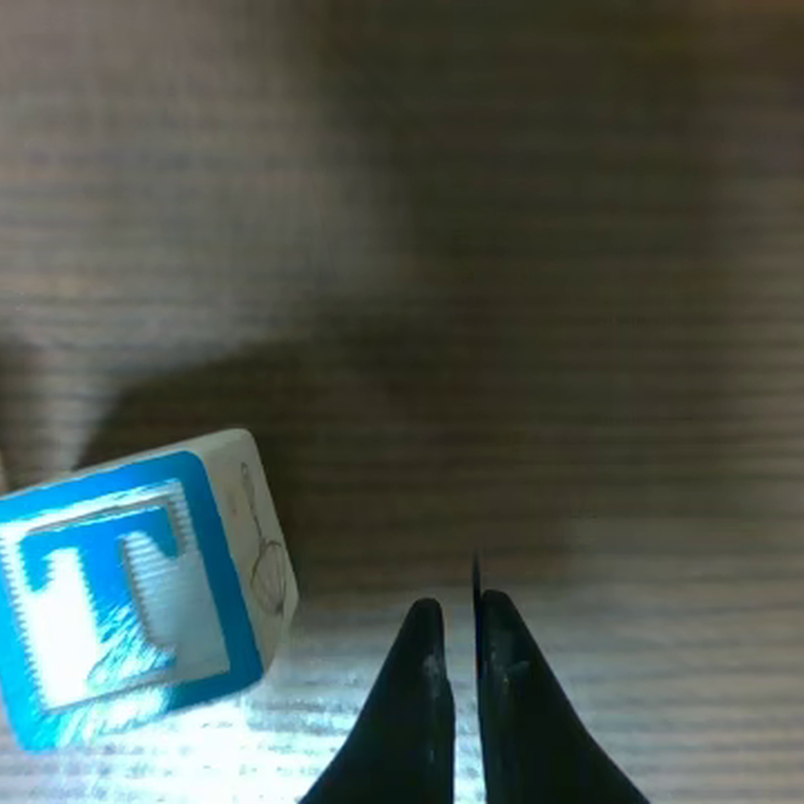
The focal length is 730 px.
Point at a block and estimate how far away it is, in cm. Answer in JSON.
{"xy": [123, 559], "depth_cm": 8.3}
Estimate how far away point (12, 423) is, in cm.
11.1
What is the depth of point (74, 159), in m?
0.11
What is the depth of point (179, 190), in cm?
11.2
